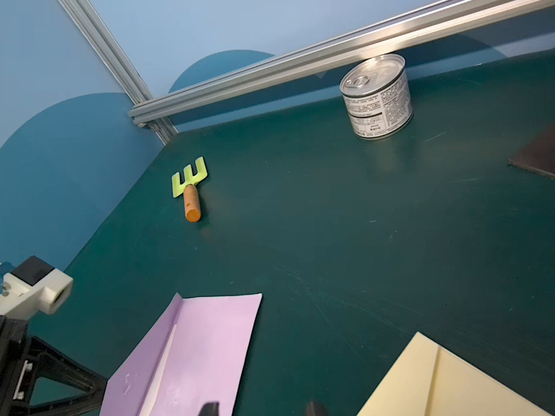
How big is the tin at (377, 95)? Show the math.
Actual size ≈ 10.2 cm
Endpoints: (368, 59), (388, 135)
Size in the image = √((388 - 368)² + (135 - 59)²) = 79 px
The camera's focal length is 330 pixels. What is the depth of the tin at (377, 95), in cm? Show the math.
Depth = focal length × actual size / size in the image = 330 × 10.2 / 79 = 42.6 cm
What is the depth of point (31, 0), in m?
0.581
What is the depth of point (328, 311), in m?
0.301
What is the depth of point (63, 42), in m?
0.624
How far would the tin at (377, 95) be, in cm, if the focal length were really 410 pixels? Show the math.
Depth = focal length × actual size / size in the image = 410 × 10.2 / 79 = 52.9 cm
